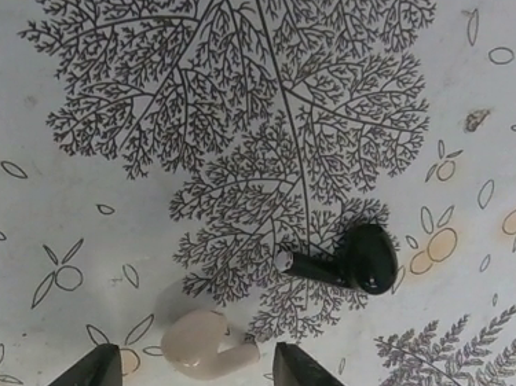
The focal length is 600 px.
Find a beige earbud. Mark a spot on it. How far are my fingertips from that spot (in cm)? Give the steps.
Where the fingertips would meet: at (196, 356), depth ≈ 14.9 cm
Beige earbud: at (191, 341), depth ≈ 15.6 cm
Ahead = object depth − fingertip depth = 15.6 − 14.9 = 0.7 cm
Right of the fingertips ≈ -0.1 cm
Down from the fingertips ≈ -0.3 cm
Total distance = √(ahead² + right² + down²) = √(0.7² + (-0.1)² + (-0.3)²) = 0.8 cm
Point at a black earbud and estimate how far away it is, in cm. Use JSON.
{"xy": [362, 269], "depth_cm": 15.3}
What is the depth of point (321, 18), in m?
0.122
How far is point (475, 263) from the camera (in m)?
0.179
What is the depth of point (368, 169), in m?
0.147
